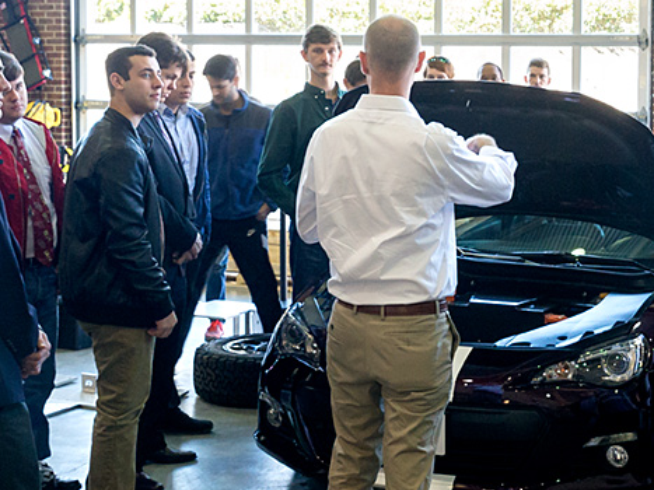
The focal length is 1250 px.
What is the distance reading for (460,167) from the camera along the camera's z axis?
12.0 ft

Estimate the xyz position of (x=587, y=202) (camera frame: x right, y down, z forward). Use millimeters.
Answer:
(1102, -180, 5214)

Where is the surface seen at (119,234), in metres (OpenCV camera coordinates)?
(-0.69, -0.04, 4.33)

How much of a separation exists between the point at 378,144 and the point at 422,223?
0.26 metres

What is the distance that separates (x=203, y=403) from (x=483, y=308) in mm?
2376

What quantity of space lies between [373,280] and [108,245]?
1.09 metres

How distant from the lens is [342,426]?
3844 mm

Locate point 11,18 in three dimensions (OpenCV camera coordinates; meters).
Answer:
(-3.17, -2.30, 13.02)

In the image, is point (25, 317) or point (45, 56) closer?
point (25, 317)

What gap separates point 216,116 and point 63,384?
5.82 feet

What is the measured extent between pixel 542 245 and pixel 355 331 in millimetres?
1992

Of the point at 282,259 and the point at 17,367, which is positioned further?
the point at 282,259

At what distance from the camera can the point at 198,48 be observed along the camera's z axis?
41.6 ft

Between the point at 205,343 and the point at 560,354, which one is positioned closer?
the point at 560,354

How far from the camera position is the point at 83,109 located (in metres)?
13.0

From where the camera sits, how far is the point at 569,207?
527cm

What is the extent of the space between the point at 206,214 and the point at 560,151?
165cm

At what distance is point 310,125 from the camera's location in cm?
632

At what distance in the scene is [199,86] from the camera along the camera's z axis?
45.2ft

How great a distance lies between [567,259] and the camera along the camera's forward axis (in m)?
5.35

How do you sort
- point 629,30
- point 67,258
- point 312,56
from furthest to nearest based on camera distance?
point 629,30 > point 312,56 > point 67,258

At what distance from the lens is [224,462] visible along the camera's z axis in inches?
227

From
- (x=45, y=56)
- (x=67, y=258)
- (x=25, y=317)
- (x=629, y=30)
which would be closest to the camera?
(x=25, y=317)
